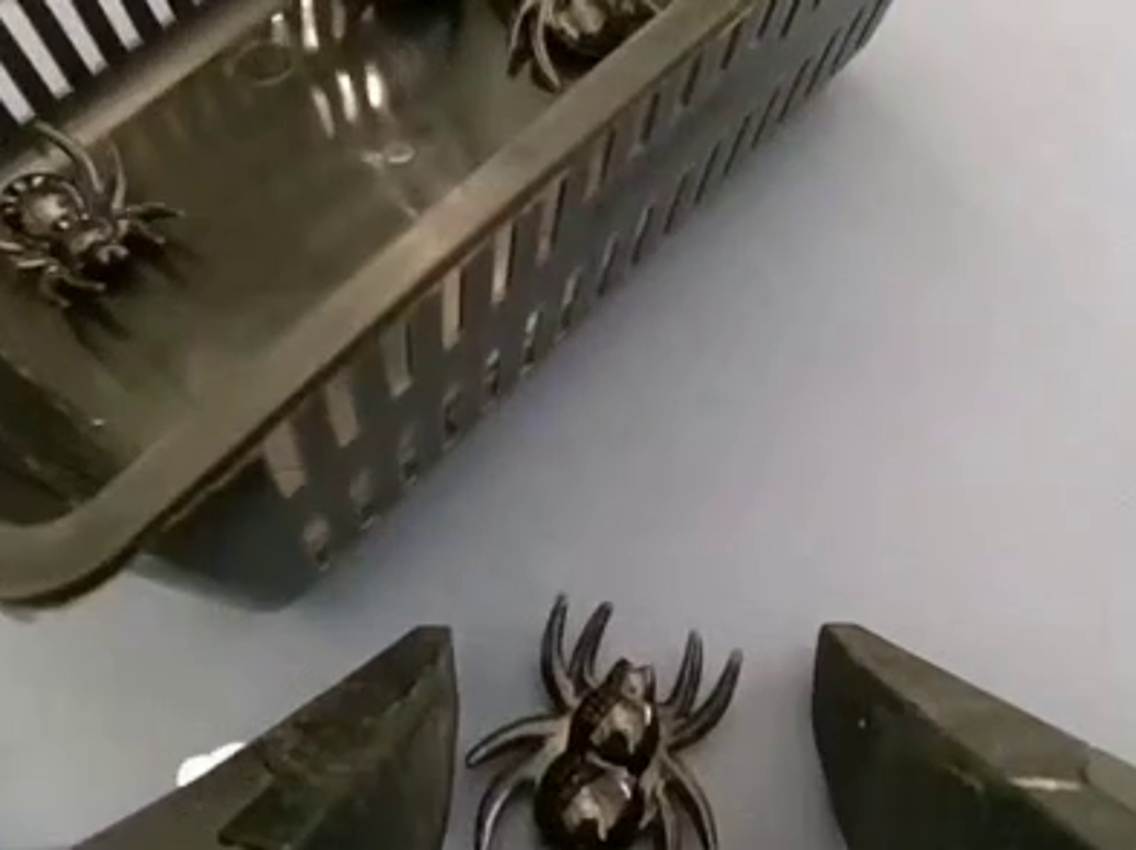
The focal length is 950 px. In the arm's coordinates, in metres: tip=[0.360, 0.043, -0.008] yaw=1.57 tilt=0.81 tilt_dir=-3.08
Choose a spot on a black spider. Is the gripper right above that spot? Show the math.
Black spider: at (596, 758)
Going straight down, the gripper lands at: (641, 678)
Offset right in the image ≈ -0.005 m
Offset up in the image ≈ -0.009 m
Image right, in the arm's axes = (cos(yaw), sin(yaw)) = (cos(1.57), sin(1.57)) = (0.001, 1.000)
Image up, in the arm's axes = (-sin(yaw), cos(yaw)) = (-1.000, 0.001)
Move = offset right × image right + offset up × image up = -0.005 × (0.001, 1.000) + (-0.009) × (-1.000, 0.001) = (0.009, -0.005) m
Goal = tip + move = (0.360, 0.043) + (0.009, -0.005) = (0.369, 0.038) m
Distance to move = √(0.009² + (-0.005)²) = 0.010 m
Lined up (within 0.02 m)? 0.010 < 0.02, so yes
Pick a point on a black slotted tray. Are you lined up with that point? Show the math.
Black slotted tray: at (183, 345)
Going straight down, the gripper lands at: (641, 678)
Offset right in the image ≈ -0.061 m
Offset up in the image ≈ 0.048 m
Image right, in the arm's axes = (cos(yaw), sin(yaw)) = (cos(1.57), sin(1.57)) = (0.001, 1.000)
Image up, in the arm's axes = (-sin(yaw), cos(yaw)) = (-1.000, 0.001)
Move = offset right × image right + offset up × image up = -0.061 × (0.001, 1.000) + 0.048 × (-1.000, 0.001) = (-0.048, -0.061) m
Goal = tip + move = (0.360, 0.043) + (-0.048, -0.061) = (0.312, -0.018) m
Distance to move = √((-0.048)² + (-0.061)²) = 0.078 m
Lined up (within 0.02 m)? 0.078 ≥ 0.02, so no
